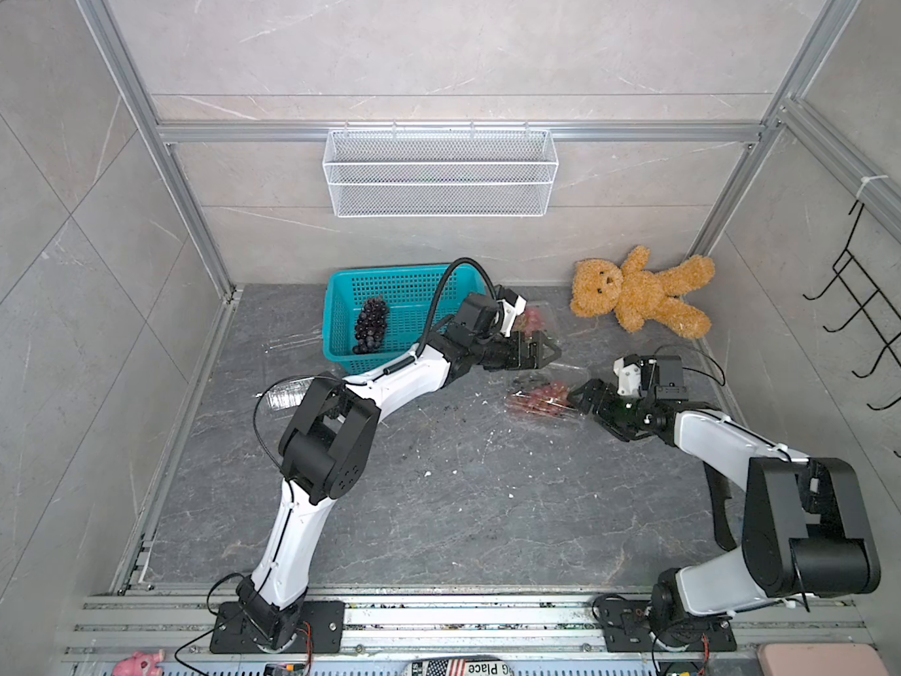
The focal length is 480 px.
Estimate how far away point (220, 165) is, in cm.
100.8
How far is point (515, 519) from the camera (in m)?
0.865
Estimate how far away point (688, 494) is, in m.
0.895
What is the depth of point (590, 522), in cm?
86.1
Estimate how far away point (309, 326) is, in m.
1.154
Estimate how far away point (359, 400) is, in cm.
57.3
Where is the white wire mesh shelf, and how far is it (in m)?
(367, 179), 0.900 m
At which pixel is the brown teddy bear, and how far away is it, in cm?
(631, 289), 112.7 cm
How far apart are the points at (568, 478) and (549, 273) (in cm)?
54.3
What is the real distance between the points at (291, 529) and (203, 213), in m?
0.801
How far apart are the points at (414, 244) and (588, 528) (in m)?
0.724
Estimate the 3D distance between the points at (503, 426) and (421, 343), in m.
0.376
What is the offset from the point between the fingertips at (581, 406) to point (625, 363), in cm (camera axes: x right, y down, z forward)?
6.8, -8.9, -5.0
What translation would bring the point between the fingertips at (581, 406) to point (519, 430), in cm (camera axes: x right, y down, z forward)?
-11.5, 5.5, 3.7
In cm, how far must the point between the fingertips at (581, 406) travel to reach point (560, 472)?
13.3
